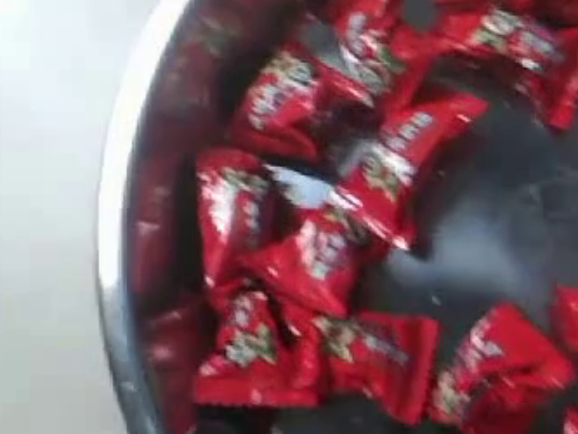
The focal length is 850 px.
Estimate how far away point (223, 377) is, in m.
0.224
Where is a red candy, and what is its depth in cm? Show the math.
Position in the image: (375, 191)
Edge pixels: (367, 229), (437, 99)
Size in the image = √((437 − 367)² + (229 − 99)²) = 148 px
Real size ≈ 4.1 cm
Distance from the camera = focal length × real size / size in the image = 850 × 4.1 / 148 = 23.5 cm
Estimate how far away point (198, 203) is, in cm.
23.8
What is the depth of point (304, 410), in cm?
23.4
